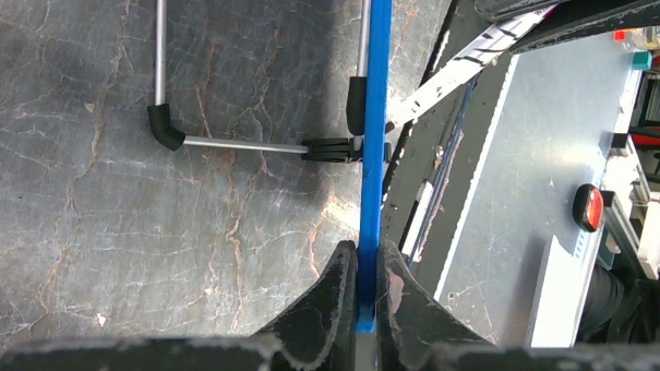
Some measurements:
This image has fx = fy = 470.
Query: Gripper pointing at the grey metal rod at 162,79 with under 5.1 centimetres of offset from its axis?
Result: no
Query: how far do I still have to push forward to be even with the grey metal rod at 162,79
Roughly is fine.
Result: 12 centimetres more.
